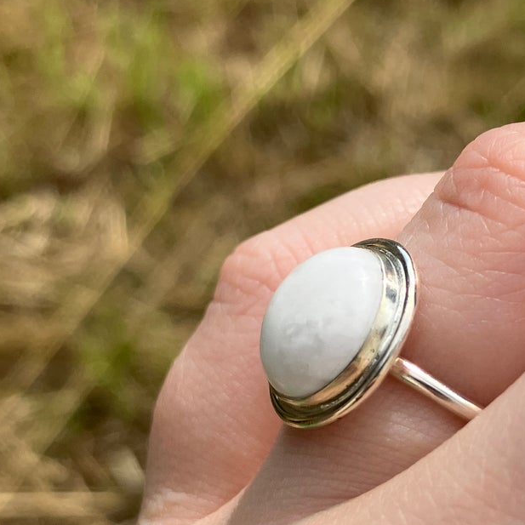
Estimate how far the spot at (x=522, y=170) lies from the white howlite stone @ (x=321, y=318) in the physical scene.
Straight line: 0.7 inches.
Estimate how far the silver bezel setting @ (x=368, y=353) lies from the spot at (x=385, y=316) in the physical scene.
Straight line: 0.1 inches.
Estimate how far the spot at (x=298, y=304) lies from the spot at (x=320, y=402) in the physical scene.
Straight line: 0.3 inches.
